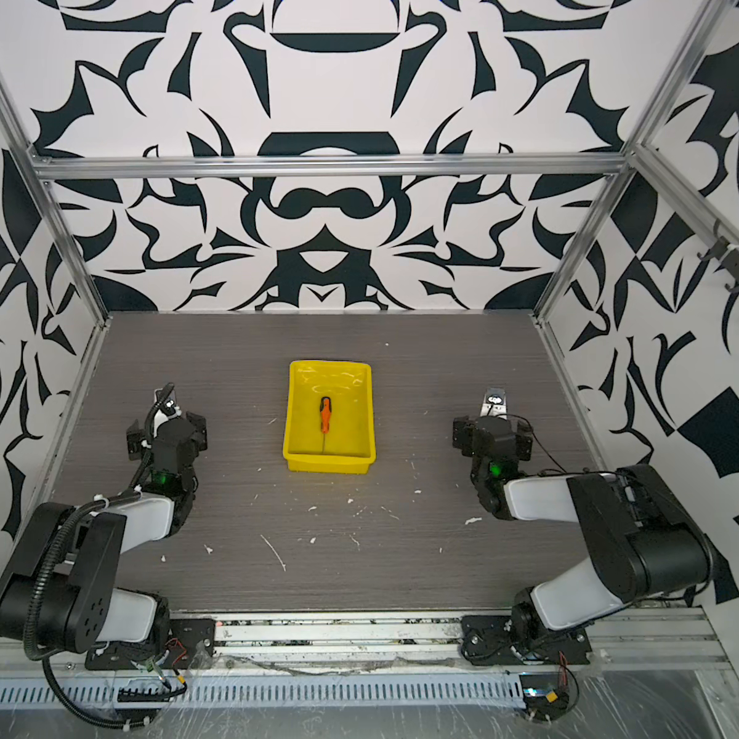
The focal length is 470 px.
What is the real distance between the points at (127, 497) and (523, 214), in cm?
100.5
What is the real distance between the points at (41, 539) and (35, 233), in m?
0.77
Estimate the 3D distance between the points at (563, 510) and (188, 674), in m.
0.60
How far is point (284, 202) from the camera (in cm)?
104.3
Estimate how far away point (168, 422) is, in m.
0.74
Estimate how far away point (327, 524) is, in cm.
88.3
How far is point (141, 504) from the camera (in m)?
0.59
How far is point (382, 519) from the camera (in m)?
0.90
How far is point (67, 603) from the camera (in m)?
0.43
